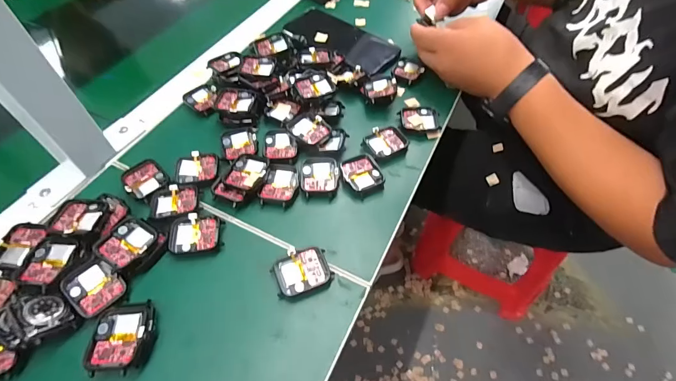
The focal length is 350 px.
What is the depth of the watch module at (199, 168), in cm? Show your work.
Edges: (175, 168), (218, 168)
True size ≈ 4.4 cm
Size in the image = 218 − 175 = 43 px
Depth = focal length × true size ÷ size in the image = 350 × 4.4 ÷ 43 = 35.8 cm
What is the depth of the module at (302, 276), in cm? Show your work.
Edges: (276, 280), (327, 262)
True size ≈ 4.6 cm
Size in the image = √((327 − 276)² + (280 − 262)²) = 54 px
Depth = focal length × true size ÷ size in the image = 350 × 4.6 ÷ 54 = 29.8 cm
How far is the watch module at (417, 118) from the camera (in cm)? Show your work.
Edges: (399, 121), (437, 118)
True size ≈ 4.5 cm
Size in the image = √((437 − 399)² + (121 − 118)²) = 38 px
Depth = focal length × true size ÷ size in the image = 350 × 4.5 ÷ 38 = 41.4 cm
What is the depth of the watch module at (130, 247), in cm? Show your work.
Edges: (149, 225), (112, 265)
True size ≈ 4.7 cm
Size in the image = √((149 − 112)² + (265 − 225)²) = 54 px
Depth = focal length × true size ÷ size in the image = 350 × 4.7 ÷ 54 = 30.5 cm
